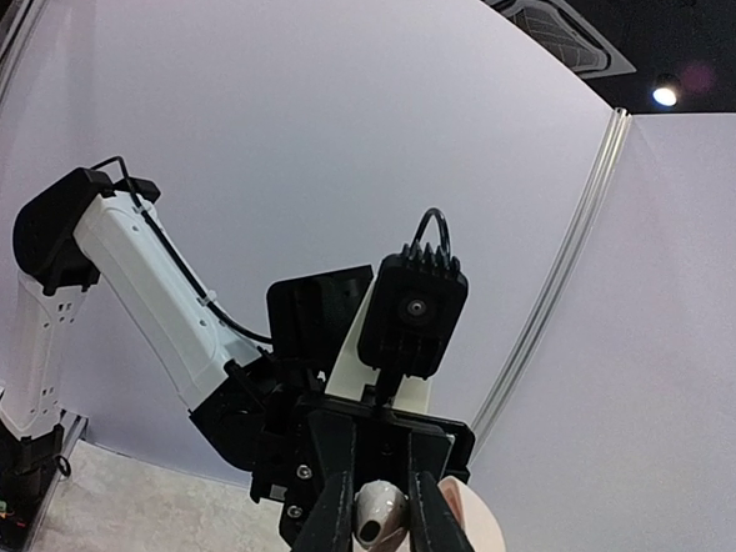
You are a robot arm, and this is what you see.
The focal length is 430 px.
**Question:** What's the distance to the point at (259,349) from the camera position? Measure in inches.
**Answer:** about 12.0 in

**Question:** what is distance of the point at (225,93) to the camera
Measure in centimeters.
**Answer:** about 54.6 cm

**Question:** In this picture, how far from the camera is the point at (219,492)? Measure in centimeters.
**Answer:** about 61.6 cm

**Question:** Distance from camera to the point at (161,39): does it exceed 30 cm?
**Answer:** yes

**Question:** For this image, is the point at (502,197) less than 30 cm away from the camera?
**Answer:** no

